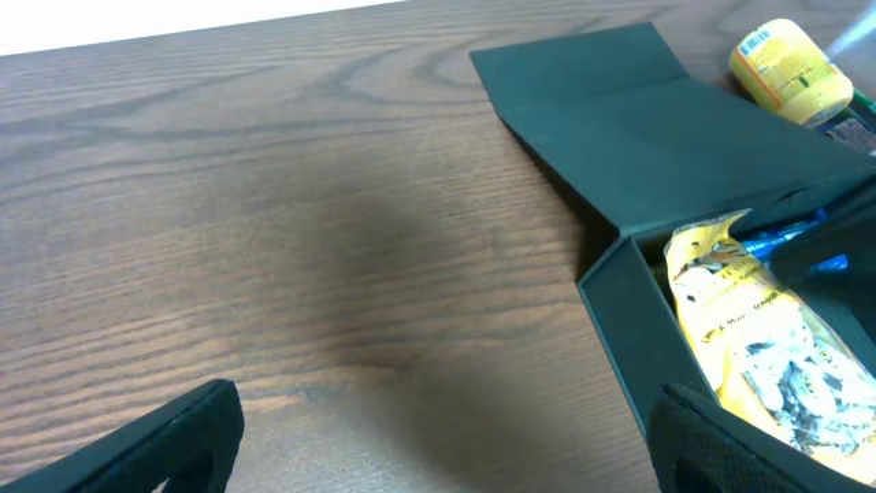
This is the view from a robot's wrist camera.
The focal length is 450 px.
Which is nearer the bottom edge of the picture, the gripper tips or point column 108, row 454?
Point column 108, row 454.
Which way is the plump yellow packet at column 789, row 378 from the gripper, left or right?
right
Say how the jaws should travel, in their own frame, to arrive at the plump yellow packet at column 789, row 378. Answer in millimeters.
right by 187, then down by 94, then forward by 110
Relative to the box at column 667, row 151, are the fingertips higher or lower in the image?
Lower.
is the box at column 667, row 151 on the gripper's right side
Yes.
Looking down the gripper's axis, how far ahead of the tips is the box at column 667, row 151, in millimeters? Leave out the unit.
250
